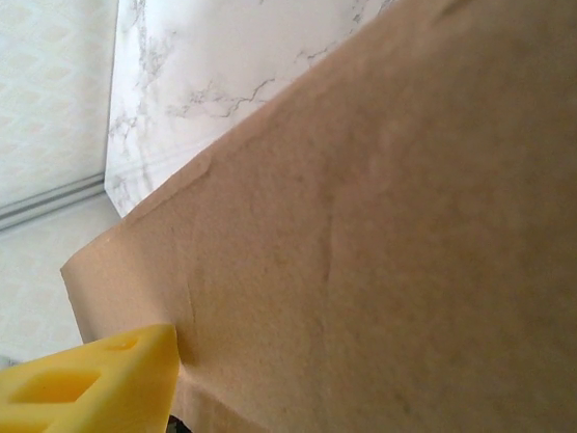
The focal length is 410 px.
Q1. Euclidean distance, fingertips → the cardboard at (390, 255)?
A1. Roughly 0.046 m.

